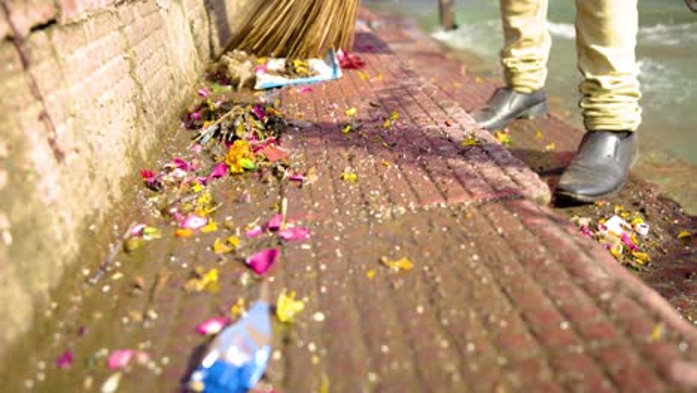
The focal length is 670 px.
Lengthwise, the crumpled plastic piece at [313, 63] comes in at around 0.26 m.
The distance from the camera to the crumpled plastic piece at [313, 63] is 2.11 m.
